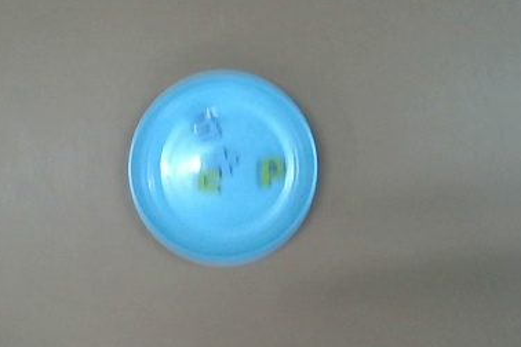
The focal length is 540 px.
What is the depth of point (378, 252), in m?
0.581
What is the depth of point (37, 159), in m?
0.610
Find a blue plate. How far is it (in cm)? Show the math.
Position in the image: (223, 156)
Edges: (222, 70), (222, 265)
Size in the image = 265 - 70 = 195 px
Actual size ≈ 20.4 cm
Distance = focal length · actual size / size in the image = 540 · 20.4 / 195 = 56.5 cm
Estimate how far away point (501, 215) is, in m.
0.563
